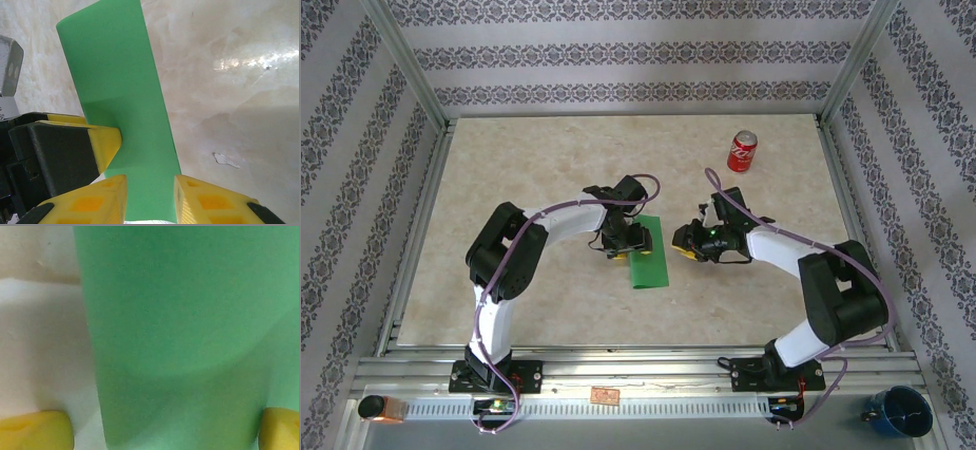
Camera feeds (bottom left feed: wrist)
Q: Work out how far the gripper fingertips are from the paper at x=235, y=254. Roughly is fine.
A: 0.05 m
